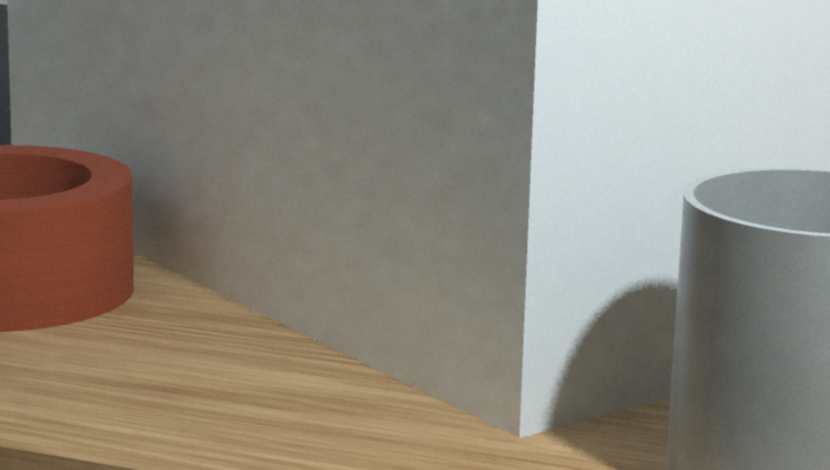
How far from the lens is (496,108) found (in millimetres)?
655

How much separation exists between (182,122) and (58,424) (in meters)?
0.187

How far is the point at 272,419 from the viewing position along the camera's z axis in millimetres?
681

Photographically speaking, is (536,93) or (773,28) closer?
(536,93)

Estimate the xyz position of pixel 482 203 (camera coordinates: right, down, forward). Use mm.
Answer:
(22, -11, 669)

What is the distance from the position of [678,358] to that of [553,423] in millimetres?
73

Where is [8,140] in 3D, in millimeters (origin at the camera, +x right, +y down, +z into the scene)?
(-884, -205, 4347)

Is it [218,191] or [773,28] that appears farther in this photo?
[218,191]

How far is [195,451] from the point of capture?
2.137 ft

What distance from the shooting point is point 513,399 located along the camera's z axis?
670mm

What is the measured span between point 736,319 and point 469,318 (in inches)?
4.74

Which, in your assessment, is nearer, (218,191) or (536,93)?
(536,93)

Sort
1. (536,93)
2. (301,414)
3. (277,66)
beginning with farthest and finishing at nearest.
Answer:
(277,66) > (301,414) > (536,93)

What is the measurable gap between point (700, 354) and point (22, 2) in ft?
1.446

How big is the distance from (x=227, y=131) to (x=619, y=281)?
0.626ft

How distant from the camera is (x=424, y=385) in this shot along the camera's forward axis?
711 mm

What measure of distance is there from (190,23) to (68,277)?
0.116 m

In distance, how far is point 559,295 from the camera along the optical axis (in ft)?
2.187

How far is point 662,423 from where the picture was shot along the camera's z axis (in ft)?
2.255

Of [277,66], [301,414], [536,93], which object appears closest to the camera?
[536,93]

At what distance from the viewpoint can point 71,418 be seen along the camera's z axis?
0.677 meters

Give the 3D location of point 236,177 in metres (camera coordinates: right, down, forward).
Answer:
(-0.071, -0.023, 0.794)

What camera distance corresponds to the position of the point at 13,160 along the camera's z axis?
0.838 meters
